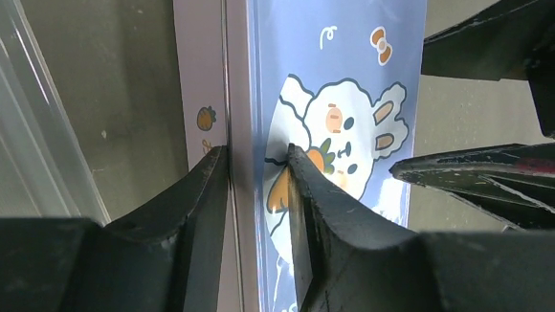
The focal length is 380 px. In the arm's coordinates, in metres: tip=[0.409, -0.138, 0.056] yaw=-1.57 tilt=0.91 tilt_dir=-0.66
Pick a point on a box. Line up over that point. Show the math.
Box: at (321, 18)
Spot straight below the gripper: (256, 155)
Gap right in the image ≈ 0.023 m
Gap up in the image ≈ 0.053 m
Image right, in the arm's axes = (cos(yaw), sin(yaw)) = (cos(-1.57), sin(-1.57)) = (0.001, -1.000)
Image up, in the arm's axes = (-sin(yaw), cos(yaw)) = (1.000, 0.001)
Move = gap right * image right + gap up * image up = 0.023 * (0.001, -1.000) + 0.053 * (1.000, 0.001) = (0.053, -0.023) m
Goal = tip + move = (0.409, -0.138) + (0.053, -0.023) = (0.462, -0.161) m
Length of the move = sqrt(0.053^2 + (-0.023)^2) = 0.058 m
Lined up before the move (within 0.02 m)? 0.058 >= 0.02, so no
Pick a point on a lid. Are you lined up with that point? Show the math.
Lid: at (337, 6)
Spot straight below the gripper: (256, 155)
Gap right in the image ≈ 0.031 m
Gap up in the image ≈ 0.058 m
Image right, in the arm's axes = (cos(yaw), sin(yaw)) = (cos(-1.57), sin(-1.57)) = (0.001, -1.000)
Image up, in the arm's axes = (-sin(yaw), cos(yaw)) = (1.000, 0.001)
Move = gap right * image right + gap up * image up = 0.031 * (0.001, -1.000) + 0.058 * (1.000, 0.001) = (0.058, -0.031) m
Goal = tip + move = (0.409, -0.138) + (0.058, -0.031) = (0.467, -0.169) m
Length of the move = sqrt(0.058^2 + (-0.031)^2) = 0.066 m
Lined up (within 0.02 m)? 0.066 >= 0.02, so no
